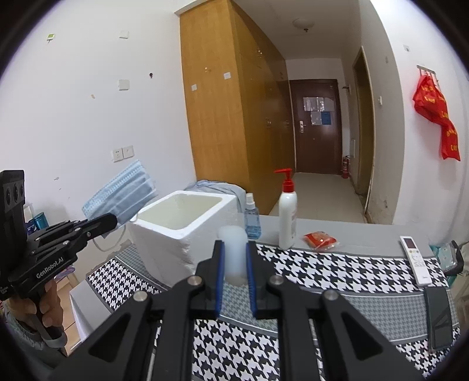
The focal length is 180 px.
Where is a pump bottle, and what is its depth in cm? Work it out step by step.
Pixel: (287, 217)
Opposite edges: (278, 209), (297, 208)
Apparent size = sqrt((297 - 278)^2 + (209 - 208)^2) = 19 px
True size ≈ 4.4 cm
Depth = focal length * true size / apparent size = 180 * 4.4 / 19 = 41.7 cm
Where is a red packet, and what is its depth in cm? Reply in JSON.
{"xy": [321, 239], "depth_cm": 40.7}
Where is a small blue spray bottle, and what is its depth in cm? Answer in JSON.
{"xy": [251, 220], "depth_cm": 48.4}
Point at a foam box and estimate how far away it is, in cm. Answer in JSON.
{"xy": [181, 231], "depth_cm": 25.9}
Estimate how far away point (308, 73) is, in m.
2.810
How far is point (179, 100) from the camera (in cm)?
145.9
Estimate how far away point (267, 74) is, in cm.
186.9
